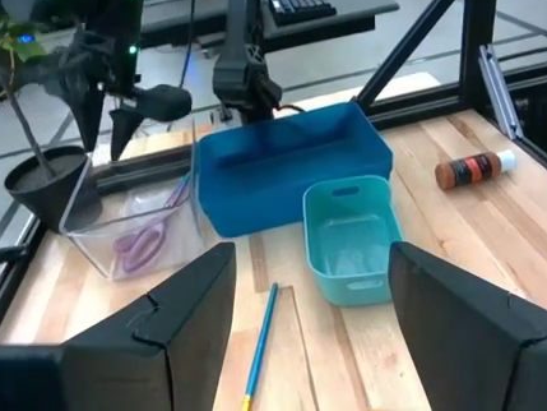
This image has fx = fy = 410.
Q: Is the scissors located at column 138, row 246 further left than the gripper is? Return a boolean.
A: True
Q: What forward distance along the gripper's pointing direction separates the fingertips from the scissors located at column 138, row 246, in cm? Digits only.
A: 34.1
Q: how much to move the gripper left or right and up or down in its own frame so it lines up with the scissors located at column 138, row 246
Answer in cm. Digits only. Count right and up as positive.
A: [-17.7, -18.2]
